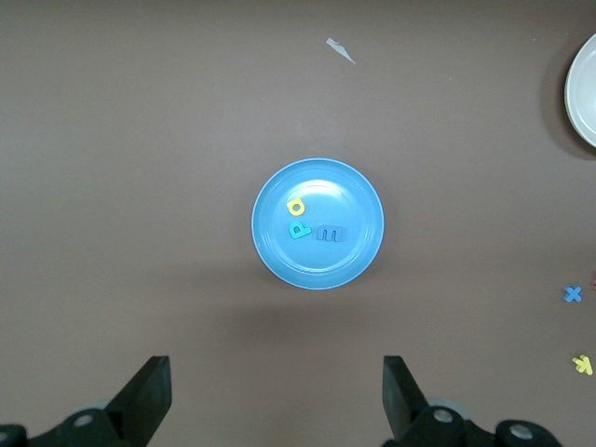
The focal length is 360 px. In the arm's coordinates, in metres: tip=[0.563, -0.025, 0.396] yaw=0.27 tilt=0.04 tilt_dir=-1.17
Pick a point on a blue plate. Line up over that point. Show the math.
Blue plate: at (318, 213)
Spot straight below the gripper: (293, 235)
Error right in the picture ≈ 0.039 m
Error up in the picture ≈ 0.033 m
Picture right, in the arm's axes = (cos(yaw), sin(yaw)) = (cos(0.27), sin(0.27)) = (0.964, 0.267)
Picture up, in the arm's axes = (-sin(yaw), cos(yaw)) = (-0.267, 0.964)
Move = error right · picture right + error up · picture up = 0.039 · (0.964, 0.267) + 0.033 · (-0.267, 0.964) = (0.029, 0.042) m
Goal = tip + move = (0.563, -0.025) + (0.029, 0.042) = (0.592, 0.017) m
Distance to move = √(0.029² + 0.042²) = 0.051 m
Already lined up (within 0.02 m)? 0.051 ≥ 0.02, so no
